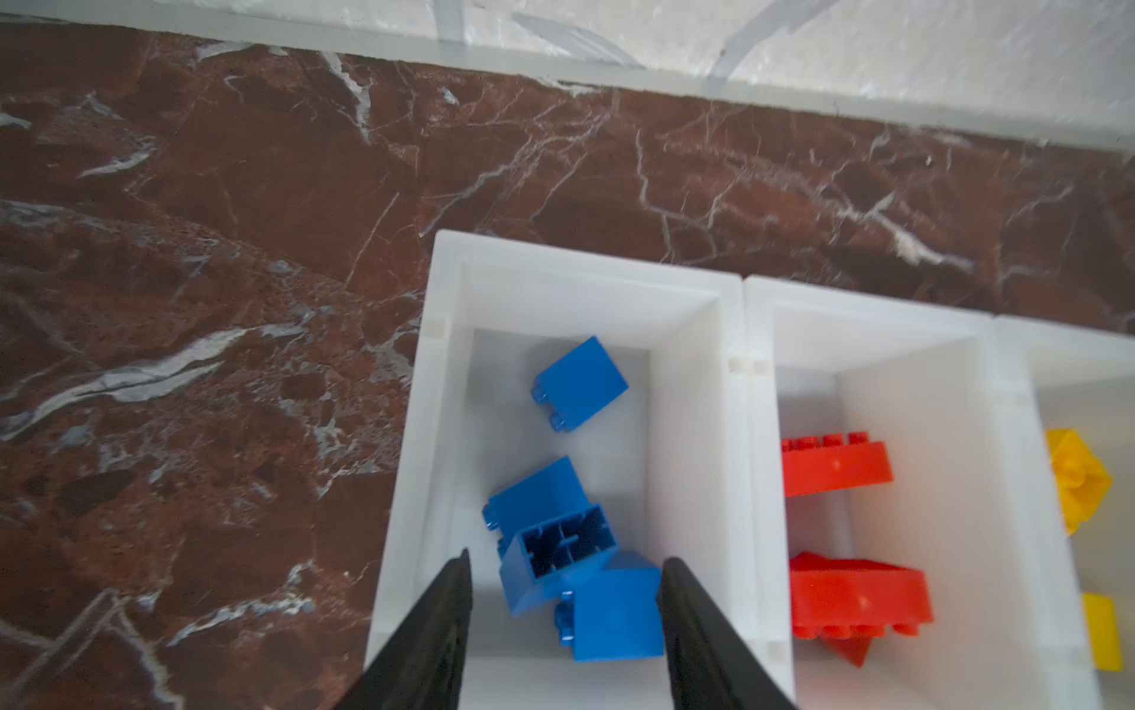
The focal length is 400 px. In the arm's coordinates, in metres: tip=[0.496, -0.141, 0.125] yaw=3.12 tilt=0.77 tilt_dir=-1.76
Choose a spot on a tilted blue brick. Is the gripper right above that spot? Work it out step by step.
Tilted blue brick: pixel (554, 575)
Going straight down, the gripper lands at: (534, 541)
Gap right in the picture ≈ 0.006 m
Gap up in the picture ≈ -0.009 m
Picture right, in the arm's axes = (cos(yaw), sin(yaw)) = (cos(3.12), sin(3.12)) = (-1.000, 0.022)
Picture up, in the arm's axes = (-sin(yaw), cos(yaw)) = (-0.022, -1.000)
Move = gap right × picture right + gap up × picture up = 0.006 × (-1.000, 0.022) + (-0.009) × (-0.022, -1.000) = (-0.006, 0.009) m
Goal = tip + move = (0.496, -0.141) + (-0.006, 0.009) = (0.490, -0.132) m
Distance to move = √((-0.006)² + 0.009²) = 0.011 m
Lined up (within 0.02 m)? 0.011 < 0.02, so yes
